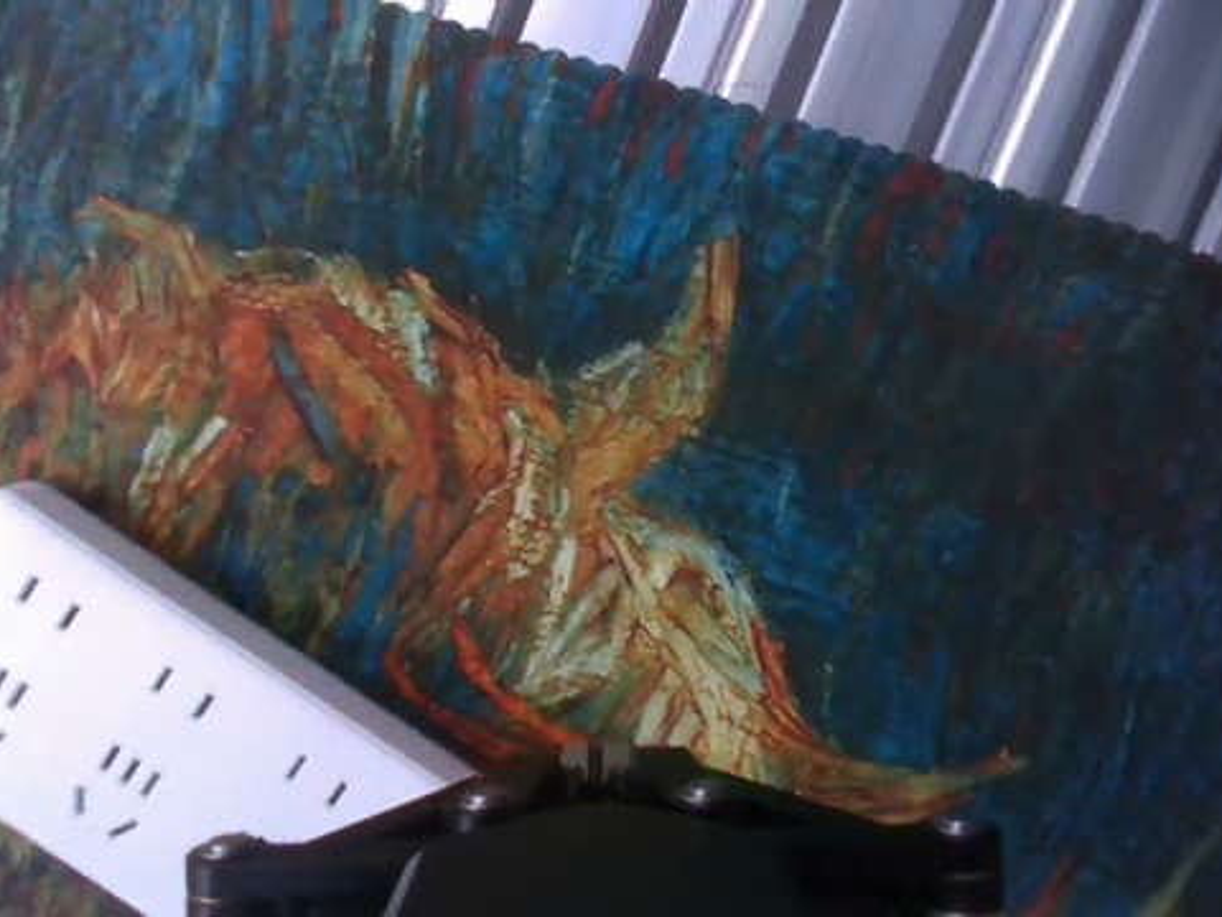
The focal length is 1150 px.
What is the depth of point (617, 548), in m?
0.33
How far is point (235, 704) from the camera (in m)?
0.30
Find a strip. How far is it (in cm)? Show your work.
Pixel: (128, 714)
Opposite edges: (69, 868), (236, 615)
Span in pixels = sqrt((236 - 69)^2 + (868 - 615)^2) = 303 px
True span ≈ 7.7 cm
Distance = focal length * true span / span in pixels = 1150 * 7.7 / 303 = 29.2 cm
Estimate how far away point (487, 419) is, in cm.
32.5
